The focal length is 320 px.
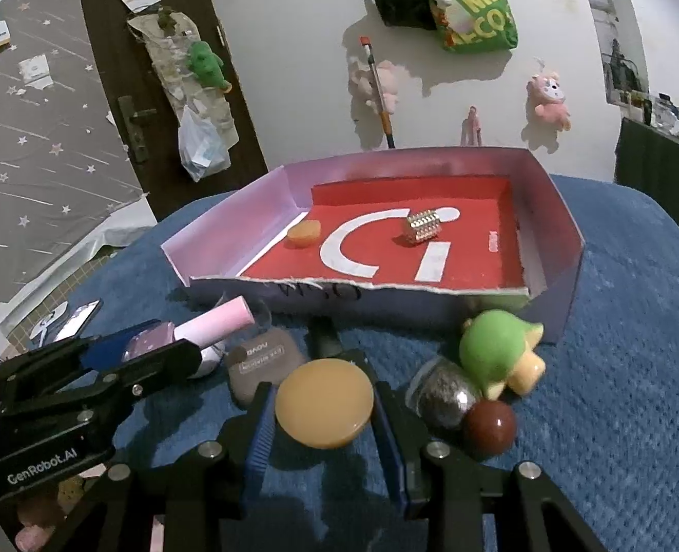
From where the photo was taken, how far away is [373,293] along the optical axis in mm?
184

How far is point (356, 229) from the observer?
0.343 meters

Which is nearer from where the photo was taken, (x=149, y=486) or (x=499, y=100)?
(x=149, y=486)

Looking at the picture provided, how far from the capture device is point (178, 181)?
3.387 ft

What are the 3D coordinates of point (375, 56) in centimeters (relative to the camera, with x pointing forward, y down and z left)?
(114.1, -97.5, -17.0)

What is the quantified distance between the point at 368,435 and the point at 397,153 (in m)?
0.308

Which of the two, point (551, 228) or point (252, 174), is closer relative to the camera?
point (551, 228)

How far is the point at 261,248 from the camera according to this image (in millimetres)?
360

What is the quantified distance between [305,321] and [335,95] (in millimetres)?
1393

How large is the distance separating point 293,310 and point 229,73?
5.132 ft

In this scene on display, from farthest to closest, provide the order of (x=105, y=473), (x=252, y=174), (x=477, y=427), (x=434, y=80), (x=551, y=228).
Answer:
(x=252, y=174)
(x=434, y=80)
(x=551, y=228)
(x=477, y=427)
(x=105, y=473)

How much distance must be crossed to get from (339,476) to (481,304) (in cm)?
11.5

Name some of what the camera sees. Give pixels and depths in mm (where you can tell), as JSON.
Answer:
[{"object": "tray", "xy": [547, 196], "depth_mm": 201}, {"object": "bottle", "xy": [214, 325], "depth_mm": 148}, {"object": "brown ball", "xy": [491, 425], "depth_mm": 111}, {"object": "glittery dark ball", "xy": [447, 396], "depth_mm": 128}, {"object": "tan round disc", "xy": [324, 402], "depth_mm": 109}, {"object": "blue cloth", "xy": [629, 391]}]

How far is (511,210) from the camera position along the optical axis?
0.295 m

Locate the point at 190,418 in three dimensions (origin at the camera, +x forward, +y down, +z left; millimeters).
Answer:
(174, 92, 98)

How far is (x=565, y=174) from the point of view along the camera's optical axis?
1153 mm

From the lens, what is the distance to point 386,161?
0.359 meters

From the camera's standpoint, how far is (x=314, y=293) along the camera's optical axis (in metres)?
0.203
